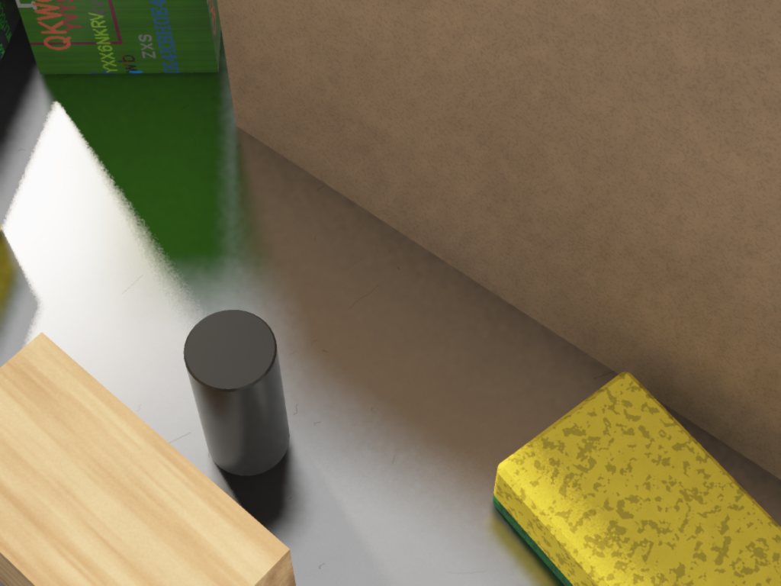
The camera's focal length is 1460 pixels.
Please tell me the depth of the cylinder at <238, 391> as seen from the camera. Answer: approximately 0.445 m
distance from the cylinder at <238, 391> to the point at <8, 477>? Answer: approximately 0.072 m
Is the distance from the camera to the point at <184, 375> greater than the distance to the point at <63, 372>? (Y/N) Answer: Y
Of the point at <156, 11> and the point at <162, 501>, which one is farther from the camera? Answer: the point at <156, 11>
